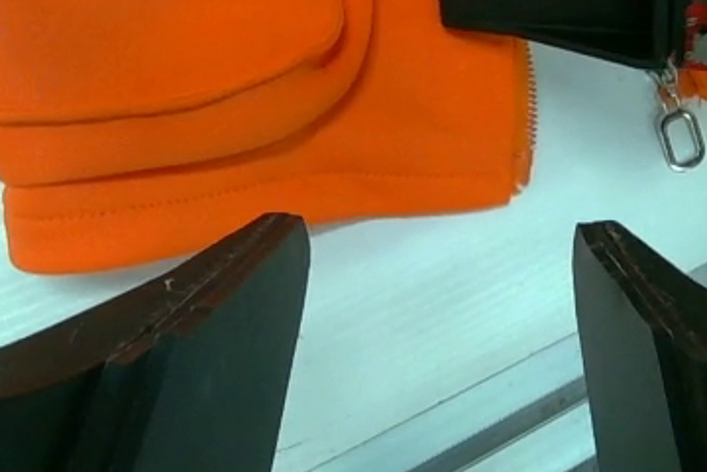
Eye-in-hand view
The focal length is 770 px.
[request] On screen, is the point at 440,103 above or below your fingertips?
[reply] The point at 440,103 appears above the fingertips in the frame.
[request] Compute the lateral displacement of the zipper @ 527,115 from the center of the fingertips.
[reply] Looks like 3 centimetres to the right.
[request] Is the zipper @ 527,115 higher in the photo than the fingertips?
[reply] Yes.
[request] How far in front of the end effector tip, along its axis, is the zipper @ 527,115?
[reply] About 10 centimetres.
